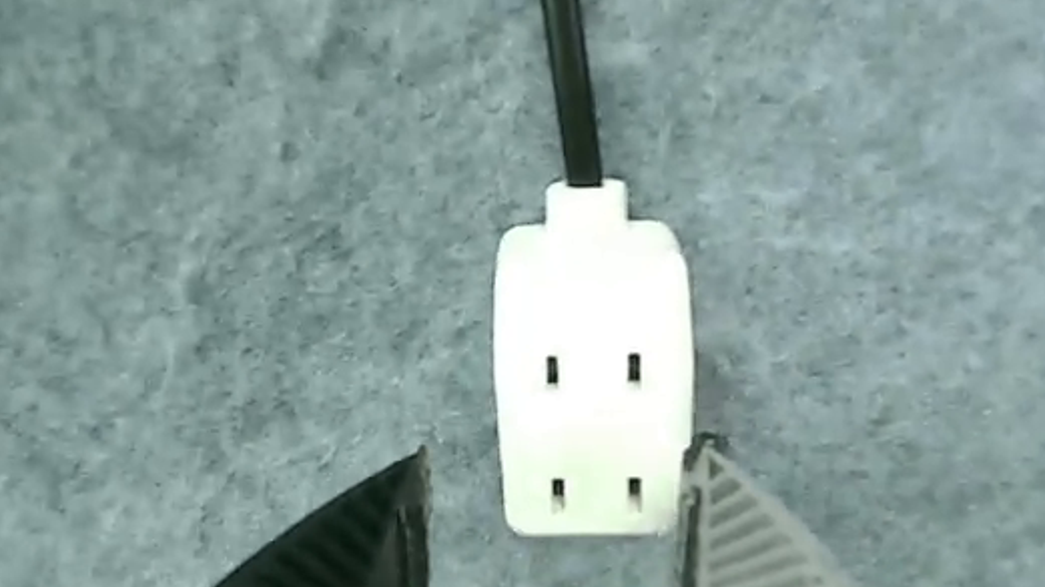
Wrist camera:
The span of the corded block at 592,323 along its longest direction is 5 cm.
The span of the corded block at 592,323 from edge to edge is 3 cm.
Looking through the camera, the corded block at 592,323 is about 13 cm away.
